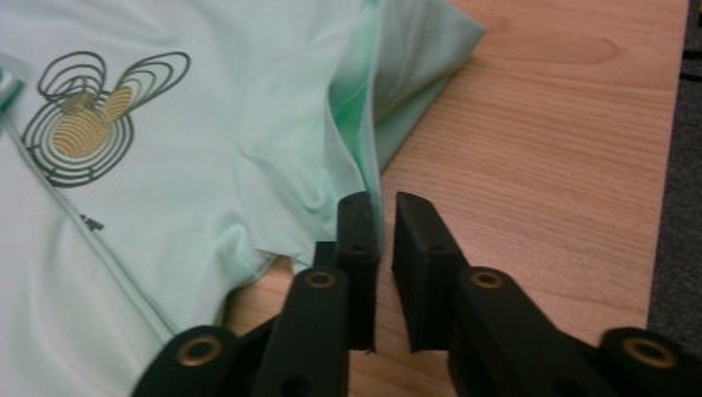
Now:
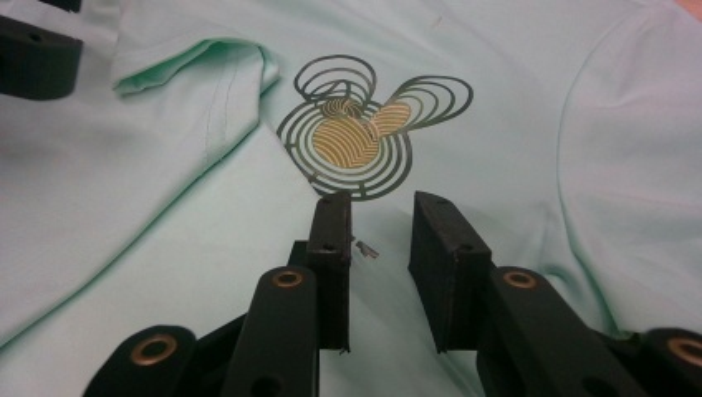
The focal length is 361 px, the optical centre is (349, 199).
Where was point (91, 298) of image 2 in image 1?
out of view
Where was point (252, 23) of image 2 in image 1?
out of view
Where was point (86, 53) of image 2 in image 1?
out of view
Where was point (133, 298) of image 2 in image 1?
out of view
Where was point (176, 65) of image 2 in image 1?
out of view
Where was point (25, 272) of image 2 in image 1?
out of view
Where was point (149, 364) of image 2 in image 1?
on the gripper
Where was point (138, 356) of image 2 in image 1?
on the gripper
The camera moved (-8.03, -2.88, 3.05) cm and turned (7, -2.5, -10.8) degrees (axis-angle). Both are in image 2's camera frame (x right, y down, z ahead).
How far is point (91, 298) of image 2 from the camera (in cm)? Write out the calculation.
Match in image 1: out of view, so can't triangulate
Estimated depth ≈ 9.7 cm
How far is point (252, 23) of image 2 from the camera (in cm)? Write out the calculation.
Match in image 1: out of view, so can't triangulate
Estimated depth ≈ 16.8 cm
